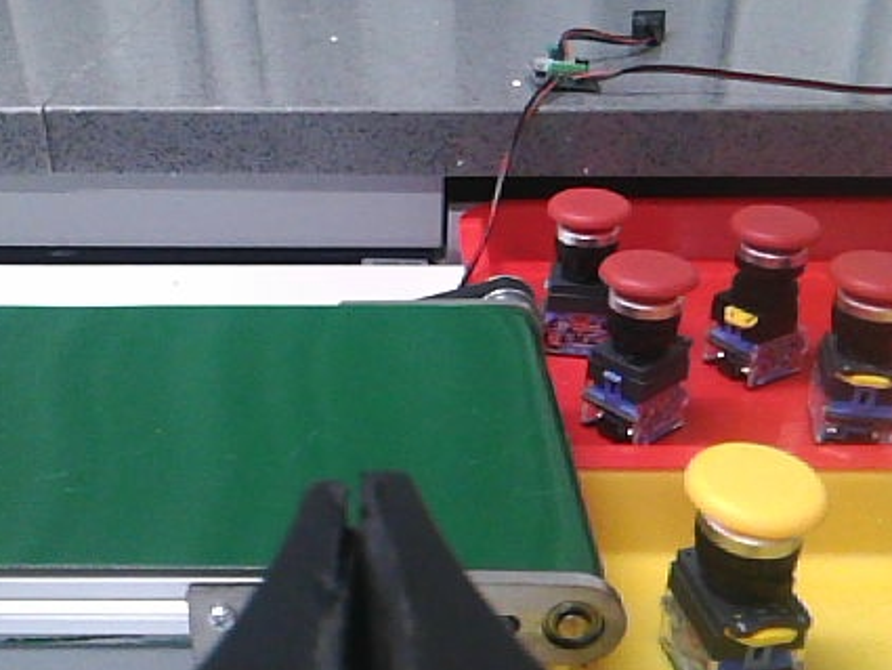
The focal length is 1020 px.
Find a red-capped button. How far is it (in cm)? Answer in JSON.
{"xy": [586, 211], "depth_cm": 46.4}
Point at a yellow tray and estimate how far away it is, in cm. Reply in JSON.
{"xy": [880, 561], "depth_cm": 36.5}
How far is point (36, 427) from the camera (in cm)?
33.4
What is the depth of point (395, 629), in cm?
8.2
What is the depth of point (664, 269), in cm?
40.6
